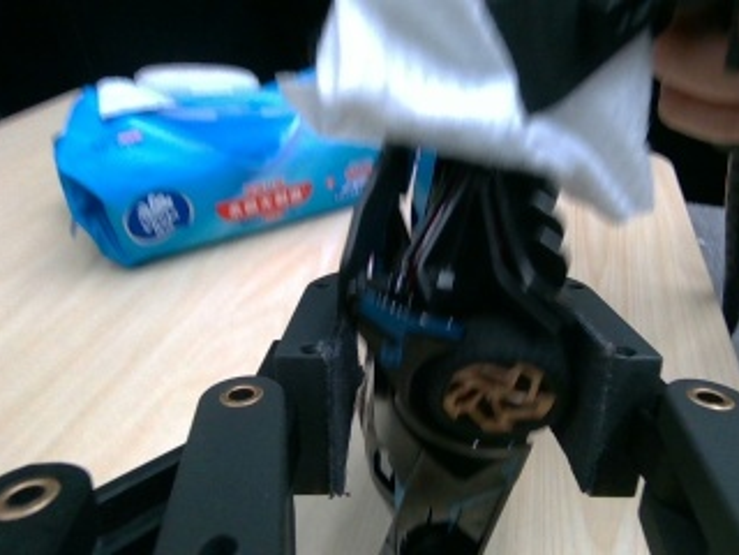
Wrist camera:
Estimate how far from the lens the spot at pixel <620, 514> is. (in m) In this image, the depth of the spot at pixel <620, 514> is roughly 0.181 m.
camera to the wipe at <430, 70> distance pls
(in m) The camera sees the wipe at <430, 70> at a depth of 0.081 m.
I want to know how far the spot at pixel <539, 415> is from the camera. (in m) In this image, the depth of the spot at pixel <539, 415> is roughly 0.077 m.
